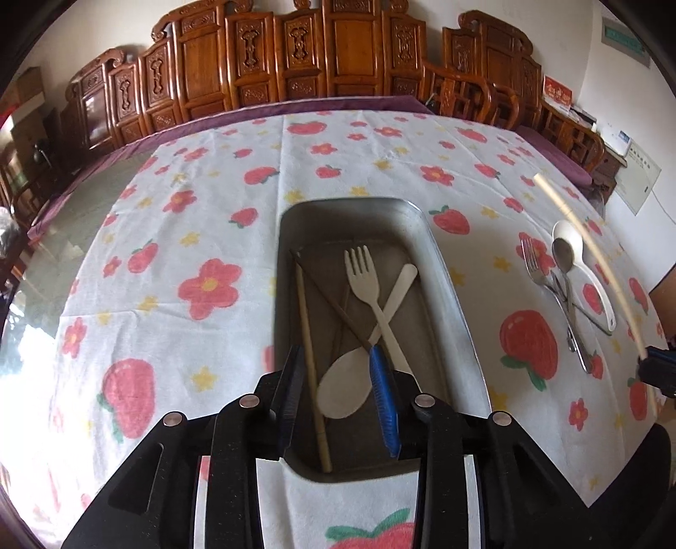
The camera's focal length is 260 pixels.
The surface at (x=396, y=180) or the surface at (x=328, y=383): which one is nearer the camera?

The surface at (x=328, y=383)

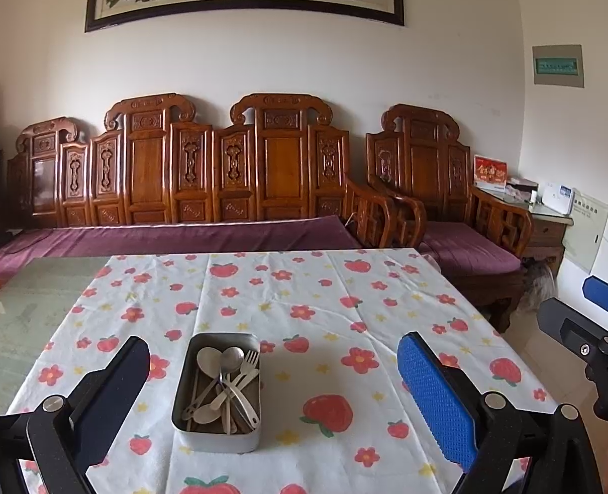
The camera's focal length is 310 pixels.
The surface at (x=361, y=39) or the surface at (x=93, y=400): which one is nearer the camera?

The surface at (x=93, y=400)

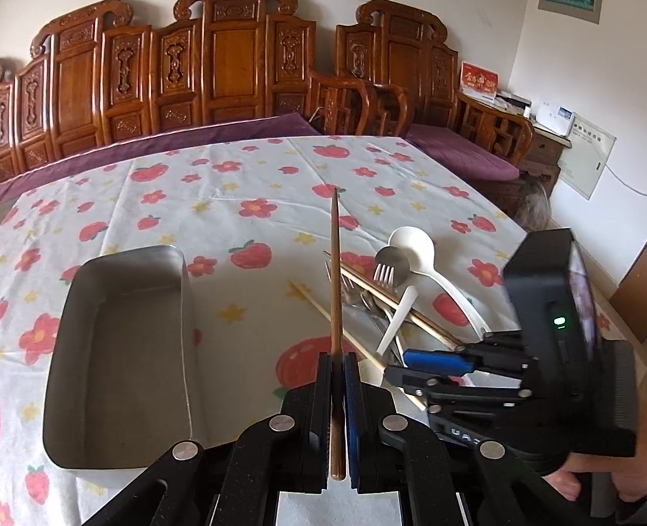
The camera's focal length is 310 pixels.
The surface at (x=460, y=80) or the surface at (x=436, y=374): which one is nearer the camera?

The surface at (x=436, y=374)

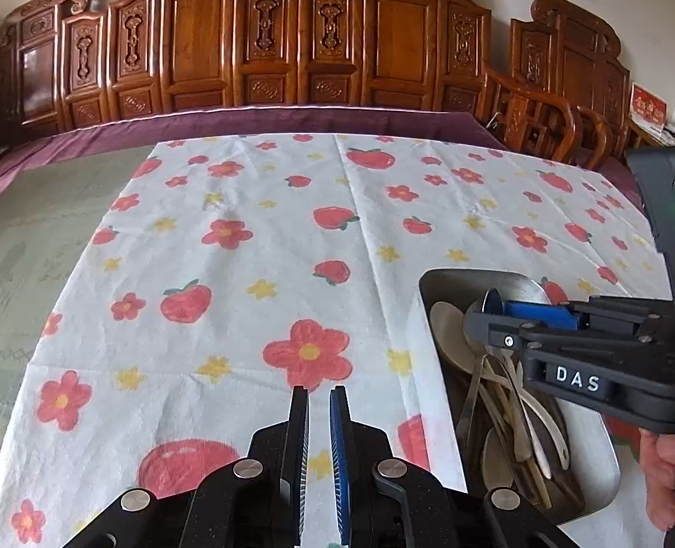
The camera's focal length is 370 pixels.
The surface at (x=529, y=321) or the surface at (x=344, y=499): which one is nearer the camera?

The surface at (x=344, y=499)

